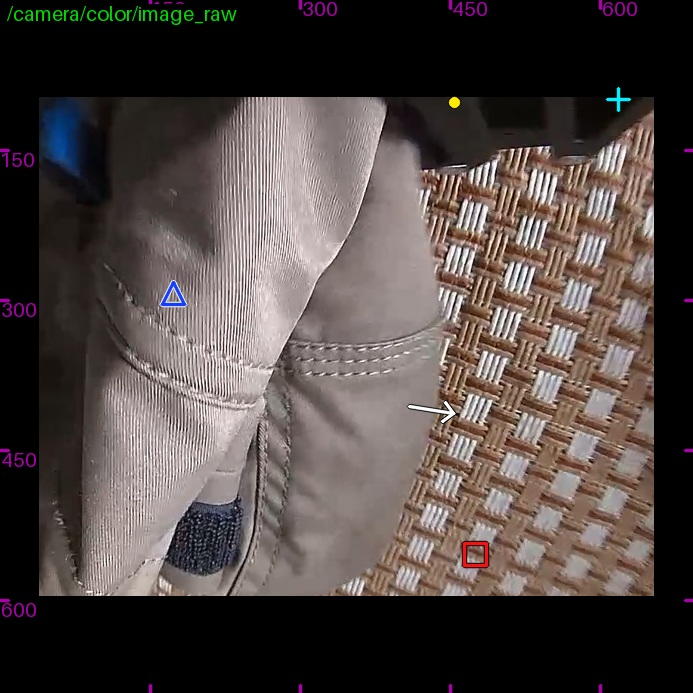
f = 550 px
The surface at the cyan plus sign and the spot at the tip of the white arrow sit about 13.4 cm from each other.
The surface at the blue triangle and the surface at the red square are 16.5 cm apart.
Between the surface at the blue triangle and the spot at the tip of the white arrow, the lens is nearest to the surface at the blue triangle.
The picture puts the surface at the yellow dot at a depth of 7.8 cm.
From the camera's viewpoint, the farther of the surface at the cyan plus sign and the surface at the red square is the surface at the red square.
